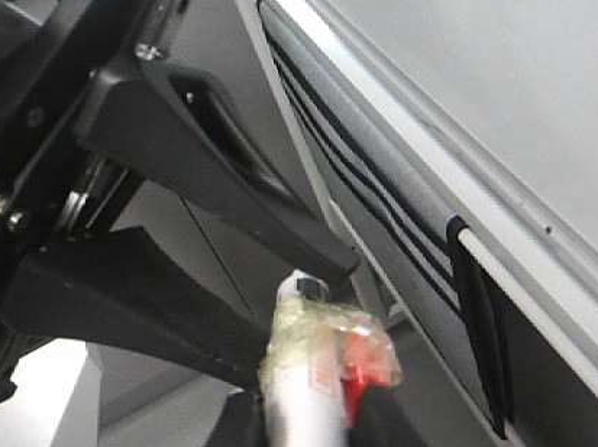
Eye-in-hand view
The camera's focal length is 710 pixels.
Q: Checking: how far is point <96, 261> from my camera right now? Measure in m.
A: 0.192
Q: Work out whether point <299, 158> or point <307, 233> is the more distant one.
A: point <299, 158>
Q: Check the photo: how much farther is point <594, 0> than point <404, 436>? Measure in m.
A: 0.107
